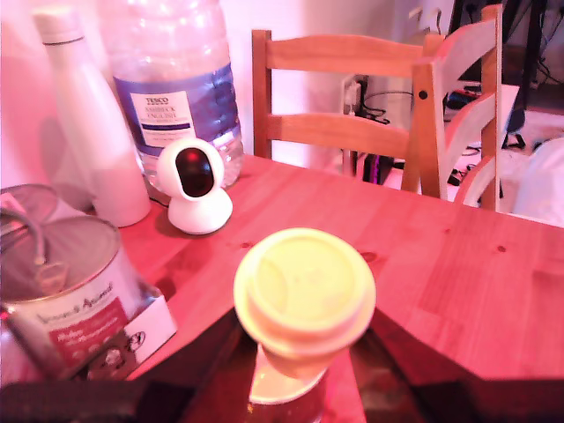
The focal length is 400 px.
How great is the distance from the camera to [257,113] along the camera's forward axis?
2.538 feet

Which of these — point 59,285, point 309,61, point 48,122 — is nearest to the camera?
point 59,285

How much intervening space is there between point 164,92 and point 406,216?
0.34 meters

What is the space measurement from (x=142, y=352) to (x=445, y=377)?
0.34 metres

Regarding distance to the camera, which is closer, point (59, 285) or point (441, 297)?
point (59, 285)

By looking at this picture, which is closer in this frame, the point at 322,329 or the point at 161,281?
the point at 322,329

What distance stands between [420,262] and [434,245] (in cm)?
3.5

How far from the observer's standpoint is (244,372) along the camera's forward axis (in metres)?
0.10

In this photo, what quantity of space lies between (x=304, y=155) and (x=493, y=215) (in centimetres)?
64.0

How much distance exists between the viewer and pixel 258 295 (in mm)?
94

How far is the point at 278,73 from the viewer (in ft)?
2.77

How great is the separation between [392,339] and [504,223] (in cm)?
46.9

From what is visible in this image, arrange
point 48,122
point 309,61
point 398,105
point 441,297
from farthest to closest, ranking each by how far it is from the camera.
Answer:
1. point 398,105
2. point 309,61
3. point 48,122
4. point 441,297

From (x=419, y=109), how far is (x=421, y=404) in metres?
0.53

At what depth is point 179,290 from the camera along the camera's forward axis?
1.440 feet

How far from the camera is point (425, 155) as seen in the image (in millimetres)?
571

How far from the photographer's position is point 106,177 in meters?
0.49

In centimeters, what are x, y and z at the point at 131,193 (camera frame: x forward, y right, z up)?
(52.1, -20.0, 2.8)

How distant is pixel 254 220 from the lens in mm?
533

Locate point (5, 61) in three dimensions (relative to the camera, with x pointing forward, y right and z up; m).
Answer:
(0.429, -0.302, 0.166)

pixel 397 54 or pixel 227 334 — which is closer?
pixel 227 334

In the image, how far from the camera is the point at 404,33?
4.998 feet

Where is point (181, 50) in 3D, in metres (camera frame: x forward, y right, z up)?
(0.479, -0.123, 0.197)
